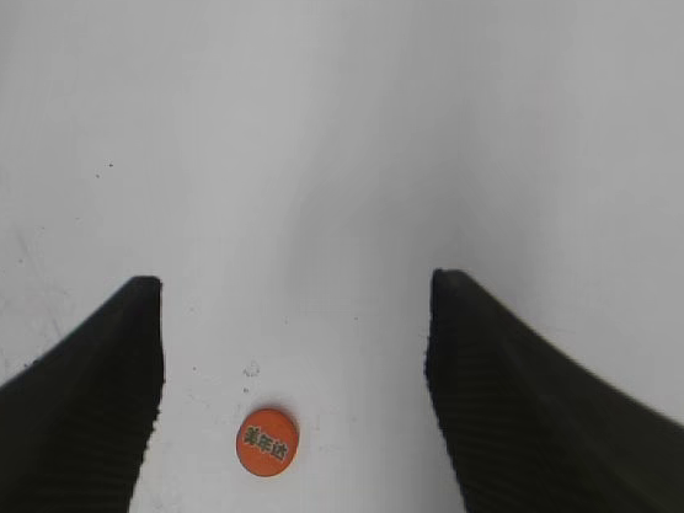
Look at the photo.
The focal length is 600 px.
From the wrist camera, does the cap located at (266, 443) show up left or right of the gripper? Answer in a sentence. In the photo, the cap located at (266, 443) is found to the left of the gripper.
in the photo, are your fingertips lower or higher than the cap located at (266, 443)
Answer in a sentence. The fingertips are higher in the photo.
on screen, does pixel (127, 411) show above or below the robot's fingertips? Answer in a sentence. In the frame, pixel (127, 411) is below the robot's fingertips.
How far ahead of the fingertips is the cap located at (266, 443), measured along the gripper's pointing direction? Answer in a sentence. The approach-axis offset between the TCP and the cap located at (266, 443) is 11.0 centimeters.
